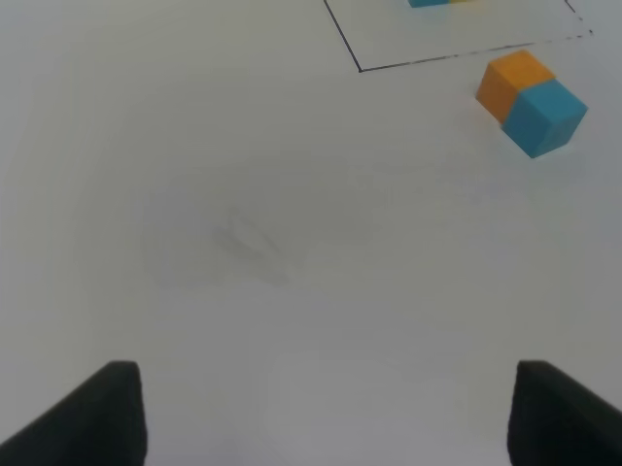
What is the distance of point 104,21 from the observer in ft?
1.76

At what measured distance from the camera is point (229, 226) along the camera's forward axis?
418 mm

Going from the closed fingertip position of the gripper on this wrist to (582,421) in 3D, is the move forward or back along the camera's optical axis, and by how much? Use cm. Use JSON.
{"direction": "back", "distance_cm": 2.9}

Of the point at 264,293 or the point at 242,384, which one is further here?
the point at 264,293

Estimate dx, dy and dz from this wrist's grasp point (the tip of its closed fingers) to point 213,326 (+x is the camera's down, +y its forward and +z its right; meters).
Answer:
(0.027, 0.251, -0.069)

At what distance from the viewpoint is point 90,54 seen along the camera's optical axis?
0.51m

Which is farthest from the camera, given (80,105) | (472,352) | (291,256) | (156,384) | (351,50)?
(351,50)

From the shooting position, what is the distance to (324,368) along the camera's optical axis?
363 millimetres

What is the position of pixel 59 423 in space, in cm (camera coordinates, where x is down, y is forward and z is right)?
(2.9, 9.3, -4.0)

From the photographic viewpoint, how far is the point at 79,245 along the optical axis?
0.40m

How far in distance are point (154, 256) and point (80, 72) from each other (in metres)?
0.20

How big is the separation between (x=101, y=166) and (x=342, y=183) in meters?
0.18

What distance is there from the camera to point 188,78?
19.77 inches

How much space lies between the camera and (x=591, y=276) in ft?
1.35

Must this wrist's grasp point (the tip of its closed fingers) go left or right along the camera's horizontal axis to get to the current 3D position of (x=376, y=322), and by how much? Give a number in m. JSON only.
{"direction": "right", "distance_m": 0.036}

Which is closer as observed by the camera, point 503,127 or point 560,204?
point 560,204

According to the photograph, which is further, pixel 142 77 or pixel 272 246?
pixel 142 77

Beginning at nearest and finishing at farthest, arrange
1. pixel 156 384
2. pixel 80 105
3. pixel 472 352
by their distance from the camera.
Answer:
pixel 156 384 → pixel 472 352 → pixel 80 105

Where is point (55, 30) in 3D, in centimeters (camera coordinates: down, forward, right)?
(-18.2, 52.6, -23.0)

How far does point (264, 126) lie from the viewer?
476 millimetres

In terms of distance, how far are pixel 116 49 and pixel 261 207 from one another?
212 millimetres

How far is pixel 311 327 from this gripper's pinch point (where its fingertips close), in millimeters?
256

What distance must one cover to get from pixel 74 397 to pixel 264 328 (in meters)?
0.28

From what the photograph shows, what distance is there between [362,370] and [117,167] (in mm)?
236

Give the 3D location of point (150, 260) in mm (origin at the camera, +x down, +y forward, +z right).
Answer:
(16, 399, -112)

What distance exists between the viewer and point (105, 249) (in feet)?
1.32

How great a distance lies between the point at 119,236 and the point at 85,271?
33 mm
